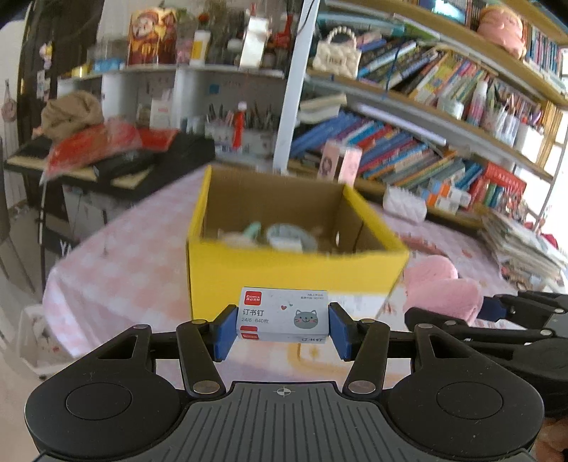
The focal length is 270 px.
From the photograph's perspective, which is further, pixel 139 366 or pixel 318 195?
pixel 318 195

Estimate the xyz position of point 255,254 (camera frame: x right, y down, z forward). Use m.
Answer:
(-0.025, 0.021, 0.236)

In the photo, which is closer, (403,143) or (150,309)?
(150,309)

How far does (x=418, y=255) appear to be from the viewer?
52.0cm

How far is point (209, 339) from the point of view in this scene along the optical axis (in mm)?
98

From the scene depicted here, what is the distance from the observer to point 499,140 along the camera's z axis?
1.830ft

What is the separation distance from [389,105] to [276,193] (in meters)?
0.572

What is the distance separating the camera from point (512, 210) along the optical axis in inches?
25.89

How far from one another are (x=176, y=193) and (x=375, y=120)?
23.26 inches

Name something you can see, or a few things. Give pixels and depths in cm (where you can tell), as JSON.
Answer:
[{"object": "small grey staple box", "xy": [282, 315], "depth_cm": 13.6}, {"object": "plush", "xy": [440, 288]}, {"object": "open yellow cardboard box", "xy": [284, 270], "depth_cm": 25.2}, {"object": "cluttered desk", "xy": [89, 160], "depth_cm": 57.8}]

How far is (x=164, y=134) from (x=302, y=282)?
2.359ft

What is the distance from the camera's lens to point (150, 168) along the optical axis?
597mm

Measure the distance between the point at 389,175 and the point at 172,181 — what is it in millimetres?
635

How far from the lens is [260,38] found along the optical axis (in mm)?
552

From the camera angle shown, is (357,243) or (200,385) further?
(357,243)

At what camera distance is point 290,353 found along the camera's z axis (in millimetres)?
272

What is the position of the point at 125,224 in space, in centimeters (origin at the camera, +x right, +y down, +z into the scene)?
(-28.6, -1.6, 41.8)

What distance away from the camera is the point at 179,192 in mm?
556
